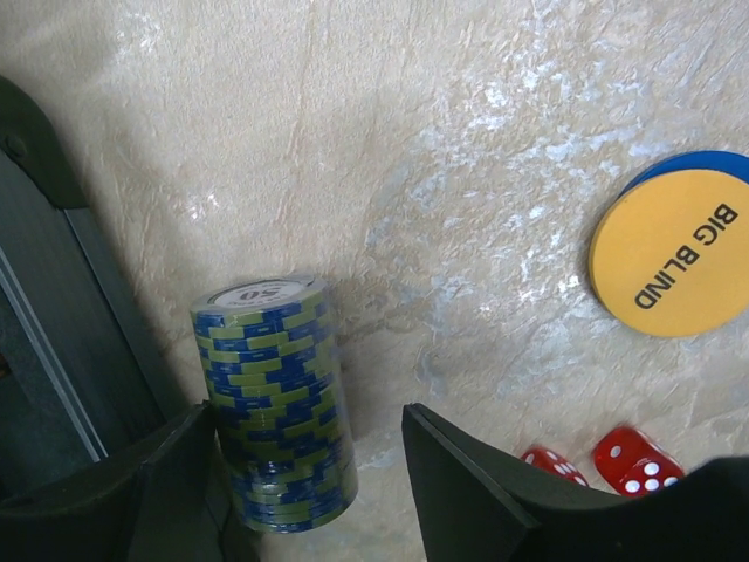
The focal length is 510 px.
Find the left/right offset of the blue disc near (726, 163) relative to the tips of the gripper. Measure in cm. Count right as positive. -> 11.5
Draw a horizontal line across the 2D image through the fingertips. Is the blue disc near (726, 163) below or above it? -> Above
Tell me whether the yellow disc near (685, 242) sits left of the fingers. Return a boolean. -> False
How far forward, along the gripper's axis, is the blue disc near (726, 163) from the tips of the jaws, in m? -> 0.039
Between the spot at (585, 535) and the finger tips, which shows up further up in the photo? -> The finger tips
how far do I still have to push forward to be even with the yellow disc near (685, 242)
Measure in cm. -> 2.7
